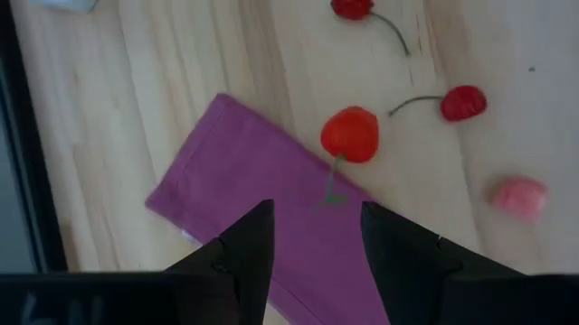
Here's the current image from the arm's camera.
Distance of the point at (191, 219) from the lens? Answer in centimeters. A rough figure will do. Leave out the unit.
25
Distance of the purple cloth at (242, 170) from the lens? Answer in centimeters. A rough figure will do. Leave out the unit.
24
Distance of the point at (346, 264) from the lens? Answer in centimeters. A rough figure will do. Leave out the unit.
22
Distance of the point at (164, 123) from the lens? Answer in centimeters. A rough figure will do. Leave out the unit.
27
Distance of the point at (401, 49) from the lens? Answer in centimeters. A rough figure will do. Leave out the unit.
21
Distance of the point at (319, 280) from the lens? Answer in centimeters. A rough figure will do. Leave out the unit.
23
